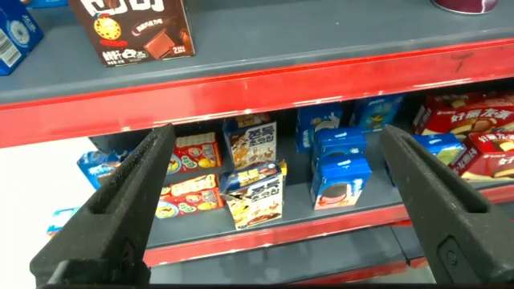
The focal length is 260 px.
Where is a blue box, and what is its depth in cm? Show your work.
Location: (320, 116)
Edge pixels: (296, 128), (338, 126)
Apparent size = √((338 - 296)² + (128 - 126)²) = 42 px
Physical size ≈ 9.6 cm
Distance from the camera = focal length × physical size / apparent size = 260 × 9.6 / 42 = 59.4 cm
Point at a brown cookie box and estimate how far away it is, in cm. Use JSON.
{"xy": [483, 164], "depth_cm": 53.0}
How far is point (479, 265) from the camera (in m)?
0.069
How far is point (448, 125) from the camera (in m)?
0.581
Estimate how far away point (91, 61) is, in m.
0.252
